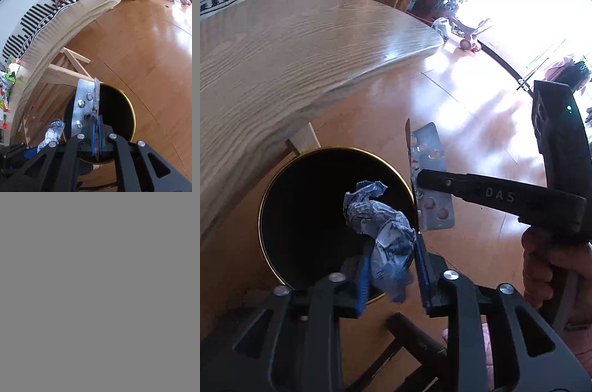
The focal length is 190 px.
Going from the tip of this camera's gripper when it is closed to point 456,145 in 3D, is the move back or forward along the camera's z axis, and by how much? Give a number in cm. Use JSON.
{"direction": "forward", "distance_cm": 77.2}

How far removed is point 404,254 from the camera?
10.9cm

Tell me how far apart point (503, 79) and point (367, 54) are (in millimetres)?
2554

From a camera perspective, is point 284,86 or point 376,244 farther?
point 376,244

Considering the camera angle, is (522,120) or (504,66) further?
(504,66)

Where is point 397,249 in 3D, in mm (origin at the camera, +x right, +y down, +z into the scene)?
(1, 32, 108)

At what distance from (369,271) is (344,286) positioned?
0.02m

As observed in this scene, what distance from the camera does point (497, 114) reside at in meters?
1.25

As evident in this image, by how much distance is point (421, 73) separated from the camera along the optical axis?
1042 millimetres

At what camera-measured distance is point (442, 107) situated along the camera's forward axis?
0.97m

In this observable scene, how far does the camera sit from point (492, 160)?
0.99 m

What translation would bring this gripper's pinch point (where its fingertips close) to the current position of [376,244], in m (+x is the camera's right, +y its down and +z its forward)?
(-0.009, -0.006, -0.024)

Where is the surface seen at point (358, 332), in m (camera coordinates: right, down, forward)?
(-0.115, 0.429, 0.460)

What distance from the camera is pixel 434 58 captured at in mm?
1221

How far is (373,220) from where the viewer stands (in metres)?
0.12

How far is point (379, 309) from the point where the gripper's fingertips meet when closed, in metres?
0.50

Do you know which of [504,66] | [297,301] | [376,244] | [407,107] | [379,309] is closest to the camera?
[297,301]

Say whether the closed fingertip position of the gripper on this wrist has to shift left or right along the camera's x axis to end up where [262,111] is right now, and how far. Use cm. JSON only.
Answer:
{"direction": "left", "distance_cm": 6.2}

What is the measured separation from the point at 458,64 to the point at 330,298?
1.92 m

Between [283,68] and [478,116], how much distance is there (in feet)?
4.27

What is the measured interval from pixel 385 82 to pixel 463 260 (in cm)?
93.7

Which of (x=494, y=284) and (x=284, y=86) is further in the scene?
(x=494, y=284)

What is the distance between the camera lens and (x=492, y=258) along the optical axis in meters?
0.69

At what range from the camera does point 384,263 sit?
101 millimetres

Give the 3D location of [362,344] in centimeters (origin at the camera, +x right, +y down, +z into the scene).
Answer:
(-10.2, 47.8, 44.9)

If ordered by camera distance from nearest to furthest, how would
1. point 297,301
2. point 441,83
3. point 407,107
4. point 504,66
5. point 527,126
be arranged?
point 297,301 → point 407,107 → point 441,83 → point 527,126 → point 504,66

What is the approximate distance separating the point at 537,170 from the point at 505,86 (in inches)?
48.77
